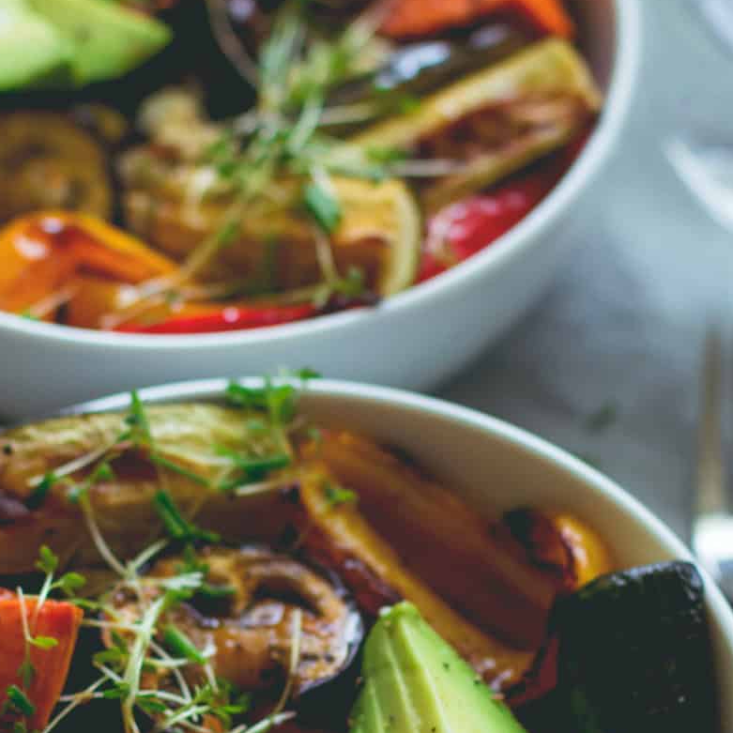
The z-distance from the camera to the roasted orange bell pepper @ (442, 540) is 0.47 meters.
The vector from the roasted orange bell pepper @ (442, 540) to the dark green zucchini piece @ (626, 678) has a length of 0.06 meters.
